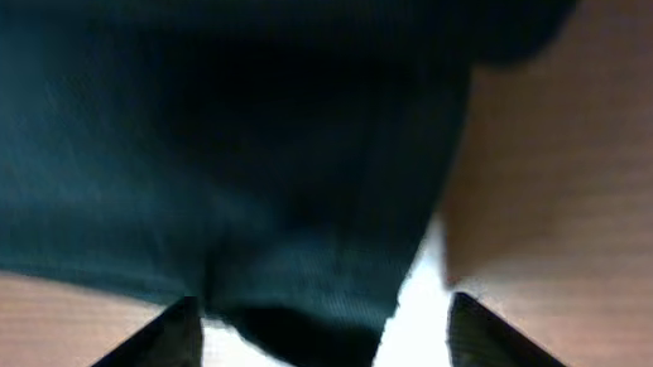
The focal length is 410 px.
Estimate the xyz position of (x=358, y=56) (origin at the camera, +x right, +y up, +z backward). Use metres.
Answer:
(0.006, 0.026, -0.082)

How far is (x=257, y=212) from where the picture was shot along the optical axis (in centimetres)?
9.5

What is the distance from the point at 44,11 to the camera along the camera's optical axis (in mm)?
84

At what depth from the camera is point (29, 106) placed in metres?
0.09

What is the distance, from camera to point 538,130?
9.0 centimetres

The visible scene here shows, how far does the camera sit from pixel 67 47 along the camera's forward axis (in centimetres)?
8.6

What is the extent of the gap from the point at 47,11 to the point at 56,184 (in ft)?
0.13

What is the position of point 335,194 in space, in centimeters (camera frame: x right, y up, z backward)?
(0.2, -0.2, -9.1)

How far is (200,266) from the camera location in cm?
10.2

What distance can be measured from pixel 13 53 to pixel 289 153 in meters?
0.07

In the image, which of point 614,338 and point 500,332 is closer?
point 500,332

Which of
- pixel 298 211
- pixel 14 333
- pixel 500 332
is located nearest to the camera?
pixel 500 332

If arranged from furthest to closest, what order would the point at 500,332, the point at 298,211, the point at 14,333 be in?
the point at 14,333 > the point at 298,211 > the point at 500,332

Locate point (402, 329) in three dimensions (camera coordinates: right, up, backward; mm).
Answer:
(20, -39, -109)

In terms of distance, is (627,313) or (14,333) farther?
(14,333)

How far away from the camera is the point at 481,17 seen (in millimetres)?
78

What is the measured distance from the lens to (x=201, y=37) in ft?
0.27

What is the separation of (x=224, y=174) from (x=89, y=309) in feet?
0.21

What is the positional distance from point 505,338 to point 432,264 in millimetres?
34

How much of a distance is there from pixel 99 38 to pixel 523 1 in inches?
3.38

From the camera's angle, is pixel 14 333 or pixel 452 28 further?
pixel 14 333

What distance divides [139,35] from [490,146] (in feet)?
0.26

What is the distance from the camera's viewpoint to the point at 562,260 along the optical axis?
0.323ft
